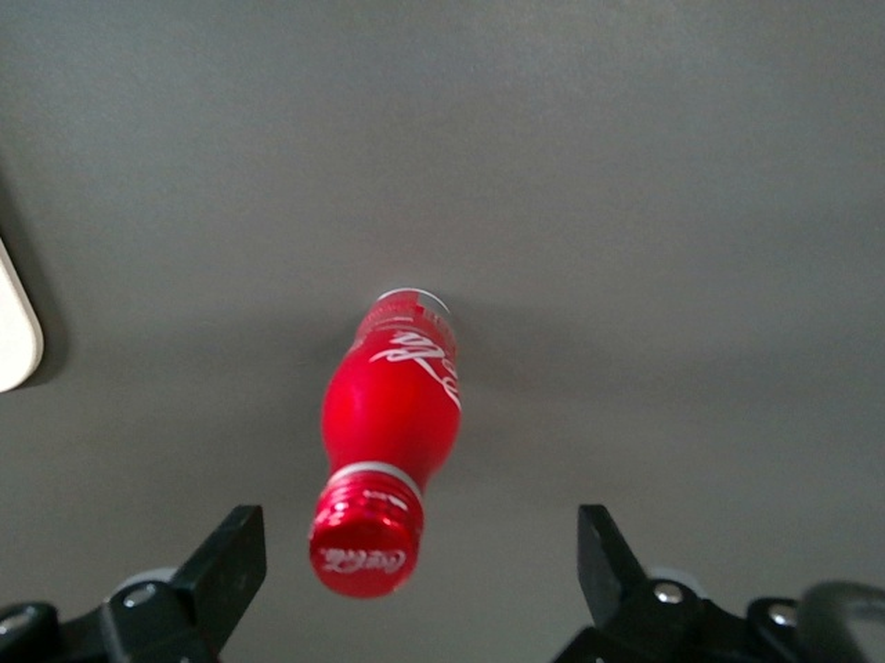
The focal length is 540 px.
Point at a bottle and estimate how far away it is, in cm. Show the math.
Location: (392, 404)
Endpoints: (321, 427), (446, 458)
Size in pixels = sqrt((446 - 321)**2 + (458 - 427)**2) = 129 px
Real size ~ 4.0 cm
Distance = focal length * real size / size in pixels = 540 * 4.0 / 129 = 16.7 cm
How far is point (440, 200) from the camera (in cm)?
28.2
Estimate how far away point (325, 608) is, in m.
0.350
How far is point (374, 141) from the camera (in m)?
0.273
